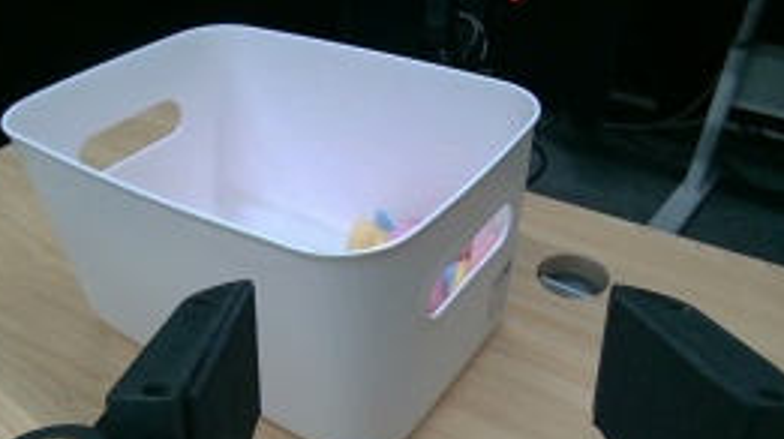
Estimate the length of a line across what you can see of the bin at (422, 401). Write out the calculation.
Real size ≈ 26.4 cm
Edge pixels: (30, 179), (505, 287)
Size in the image = √((505 − 30)² + (287 − 179)²) = 487 px
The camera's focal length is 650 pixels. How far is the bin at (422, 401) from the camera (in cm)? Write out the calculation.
Distance = focal length × real size / size in the image = 650 × 26.4 / 487 = 35.2 cm
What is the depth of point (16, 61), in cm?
90.5
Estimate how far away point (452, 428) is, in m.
0.36
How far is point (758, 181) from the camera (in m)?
1.69
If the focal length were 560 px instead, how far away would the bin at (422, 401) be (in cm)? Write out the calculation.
Distance = focal length × real size / size in the image = 560 × 26.4 / 487 = 30.4 cm
